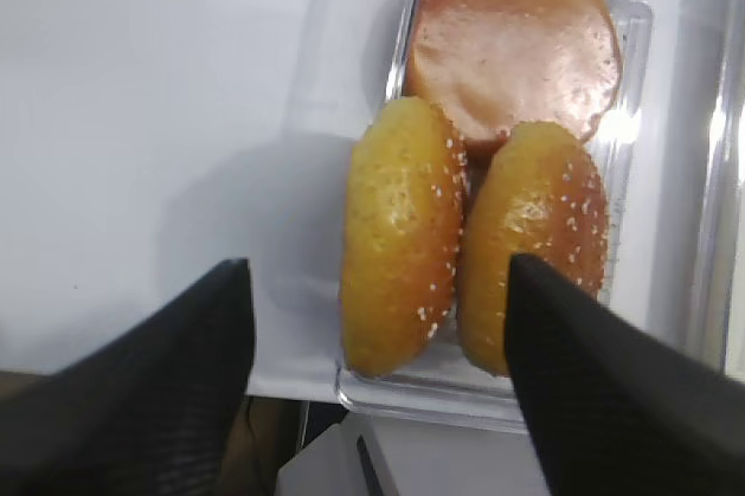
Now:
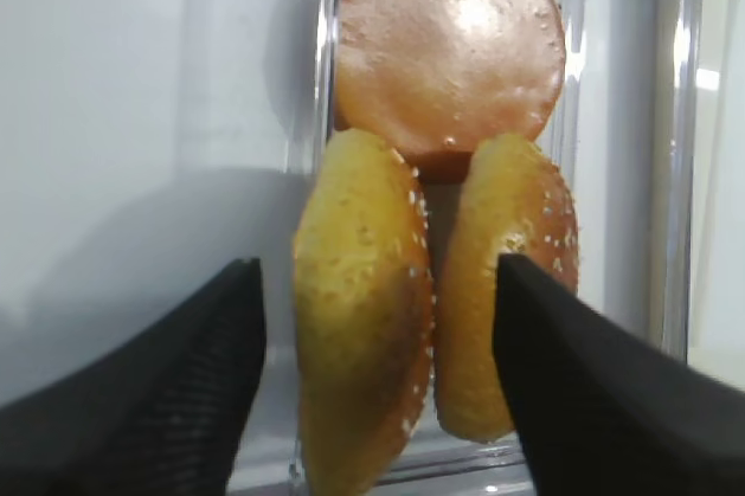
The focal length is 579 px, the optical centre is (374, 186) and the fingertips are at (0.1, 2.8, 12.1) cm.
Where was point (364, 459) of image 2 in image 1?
[384, 330]
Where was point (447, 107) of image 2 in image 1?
[504, 103]
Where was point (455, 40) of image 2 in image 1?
[518, 50]
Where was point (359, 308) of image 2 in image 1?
[391, 202]
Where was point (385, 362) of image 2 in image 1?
[407, 252]
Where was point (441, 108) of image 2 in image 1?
[499, 104]
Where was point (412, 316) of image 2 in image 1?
[435, 225]
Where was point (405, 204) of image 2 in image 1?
[442, 146]
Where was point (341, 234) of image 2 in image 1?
[386, 150]
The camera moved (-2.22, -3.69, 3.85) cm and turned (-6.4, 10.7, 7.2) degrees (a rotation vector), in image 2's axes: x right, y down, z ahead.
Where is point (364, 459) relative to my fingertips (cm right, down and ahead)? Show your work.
Match in image 1: (384, 330)
Lens distortion: small
Without the rotation = (384, 330) rotated by (6.4, -10.7, -7.2) degrees = (290, 269)
Shift in y = 269 - 459 = -190 px
Pixels from centre = 269 - 186 = 83 px
Depth = (focal length * move down - pixels from centre * move ahead) / shift = (579 * (-3.69) - 83 * 3.85) / (-190) = (-2136.51 - 319.55) / (-190) = -2456.06 / (-190) = 12.9 cm
Right of the camera = (x - centre x) * depth / focal length = (364 - 374) * 12.9 / 579 = -0.2 cm
Down from the camera = (y - centre y) * depth / focal length = (459 - 186) * 12.9 / 579 = 6.1 cm
From the fingertips = (right, down, depth) - fingertips = (-0.2, 6.1, 12.9) - (0.1, 2.8, 12.1) = (-0.3, 3.3, 0.8) cm
Between the fingers? no
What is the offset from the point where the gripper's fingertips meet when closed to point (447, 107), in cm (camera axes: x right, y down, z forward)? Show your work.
Match in image 1: (504, 103)
Lens distortion: small
Without the rotation = (504, 103) rotated by (6.4, -10.7, -7.2) degrees = (380, 29)
Shift in y = 29 - 107 = -78 px
Pixels from centre = 29 - 186 = -157 px
Depth = (focal length * move down - pixels from centre * move ahead) / shift = (579 * (-3.69) - (-157) * 3.85) / (-78) = (-2136.51 - (-604.45)) / (-78) = -1532.06 / (-78) = 19.6 cm
Right of the camera = (x - centre x) * depth / focal length = (447 - 374) * 19.6 / 579 = 2.5 cm
Down from the camera = (y - centre y) * depth / focal length = (107 - 186) * 19.6 / 579 = -2.7 cm
From the fingertips = (right, down, depth) - fingertips = (2.5, -2.7, 19.6) - (0.1, 2.8, 12.1) = (2.4, -5.5, 7.5) cm
Between the fingers? no
